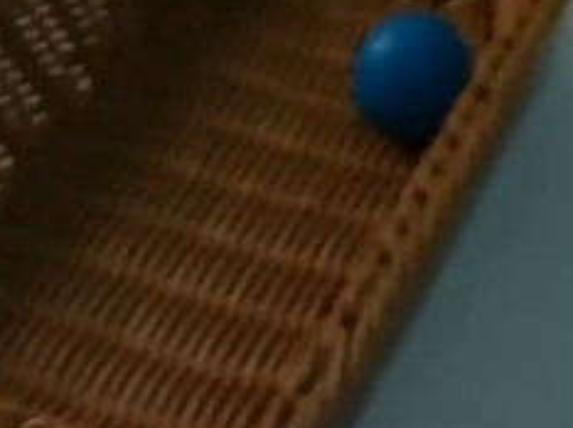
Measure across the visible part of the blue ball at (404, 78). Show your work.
True span ≈ 4.5 cm
Edges: (375, 125), (442, 19)
Apparent span = √((442 - 375)² + (125 - 19)²) = 125 px
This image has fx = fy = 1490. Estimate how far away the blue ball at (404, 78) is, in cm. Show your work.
Distance = focal length × true span / apparent span = 1490 × 4.5 / 125 = 53.6 cm
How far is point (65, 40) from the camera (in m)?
0.56
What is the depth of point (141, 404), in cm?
47.3
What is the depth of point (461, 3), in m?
0.59
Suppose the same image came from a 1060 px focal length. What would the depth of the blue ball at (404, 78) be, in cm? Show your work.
Distance = focal length × true span / apparent span = 1060 × 4.5 / 125 = 38.2 cm
